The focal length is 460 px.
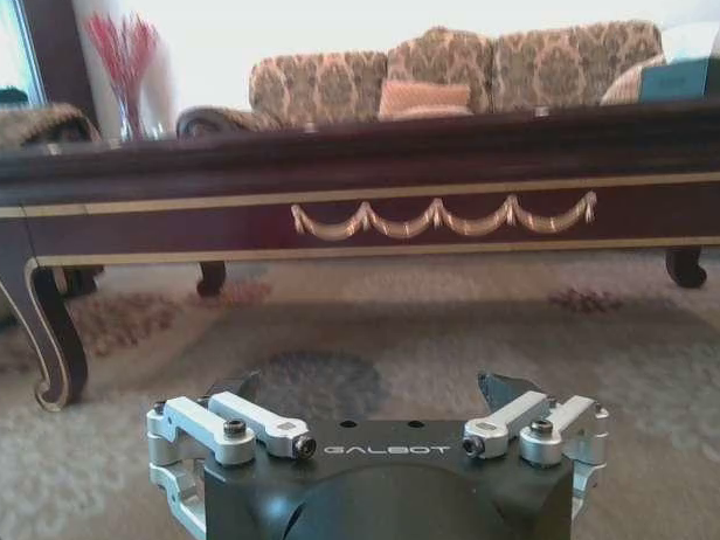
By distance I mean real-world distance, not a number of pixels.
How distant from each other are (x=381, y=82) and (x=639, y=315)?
68.51 inches

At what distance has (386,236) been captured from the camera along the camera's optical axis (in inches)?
28.88

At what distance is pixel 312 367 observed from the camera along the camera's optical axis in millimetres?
1042

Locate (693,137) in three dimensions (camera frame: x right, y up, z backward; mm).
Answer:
(453, 180, -630)

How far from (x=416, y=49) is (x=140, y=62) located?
1.663 m

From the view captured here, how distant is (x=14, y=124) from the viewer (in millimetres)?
1459

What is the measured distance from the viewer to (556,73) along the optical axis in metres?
2.253

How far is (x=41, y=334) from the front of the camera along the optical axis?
87.5 cm

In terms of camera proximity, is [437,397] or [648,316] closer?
[437,397]

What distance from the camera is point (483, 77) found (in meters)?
2.349

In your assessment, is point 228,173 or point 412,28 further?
point 412,28

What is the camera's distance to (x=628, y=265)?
5.358 feet

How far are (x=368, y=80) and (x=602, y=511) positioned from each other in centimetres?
224.9

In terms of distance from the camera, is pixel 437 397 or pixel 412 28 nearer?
pixel 437 397

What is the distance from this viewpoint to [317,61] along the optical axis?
7.977 feet

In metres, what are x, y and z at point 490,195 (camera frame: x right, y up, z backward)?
(0.195, 0.111, -0.693)

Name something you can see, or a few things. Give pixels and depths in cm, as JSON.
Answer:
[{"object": "curved table leg", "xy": [43, 331], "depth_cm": 87.1}]

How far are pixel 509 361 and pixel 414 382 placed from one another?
0.749 feet
